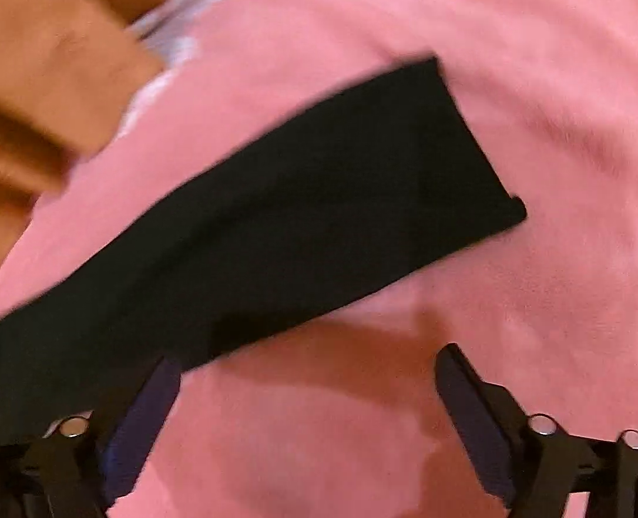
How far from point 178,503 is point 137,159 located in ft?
0.600

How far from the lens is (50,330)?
0.566 ft

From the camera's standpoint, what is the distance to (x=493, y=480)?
0.065 meters

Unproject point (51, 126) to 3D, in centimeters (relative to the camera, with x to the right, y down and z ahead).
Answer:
(-21.0, -10.5, 21.5)

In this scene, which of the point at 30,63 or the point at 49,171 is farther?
the point at 49,171

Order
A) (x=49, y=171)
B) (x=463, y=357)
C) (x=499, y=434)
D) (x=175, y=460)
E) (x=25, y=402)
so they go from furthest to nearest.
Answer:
(x=49, y=171)
(x=25, y=402)
(x=175, y=460)
(x=463, y=357)
(x=499, y=434)

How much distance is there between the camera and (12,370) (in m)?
0.185

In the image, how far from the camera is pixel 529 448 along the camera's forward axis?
0.064 meters

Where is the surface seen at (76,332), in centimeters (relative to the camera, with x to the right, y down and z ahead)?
(-13.0, 4.0, 16.0)

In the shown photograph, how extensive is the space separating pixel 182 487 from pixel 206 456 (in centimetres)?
2.0

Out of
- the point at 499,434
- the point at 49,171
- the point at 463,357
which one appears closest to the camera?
the point at 499,434

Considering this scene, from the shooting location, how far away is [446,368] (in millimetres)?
96

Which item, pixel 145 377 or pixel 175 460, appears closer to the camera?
pixel 145 377

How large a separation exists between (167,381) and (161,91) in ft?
0.648

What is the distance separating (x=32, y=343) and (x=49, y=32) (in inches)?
9.11

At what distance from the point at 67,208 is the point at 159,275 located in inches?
5.24

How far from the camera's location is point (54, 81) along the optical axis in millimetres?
204

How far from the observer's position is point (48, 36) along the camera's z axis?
0.179 metres

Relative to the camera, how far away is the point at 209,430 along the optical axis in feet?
0.398

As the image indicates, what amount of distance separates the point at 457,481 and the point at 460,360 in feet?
0.139

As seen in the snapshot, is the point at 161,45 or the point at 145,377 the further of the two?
the point at 161,45

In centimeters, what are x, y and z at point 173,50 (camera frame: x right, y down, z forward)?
(-11.1, -16.0, 22.9)

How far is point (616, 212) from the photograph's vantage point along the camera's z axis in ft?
0.332
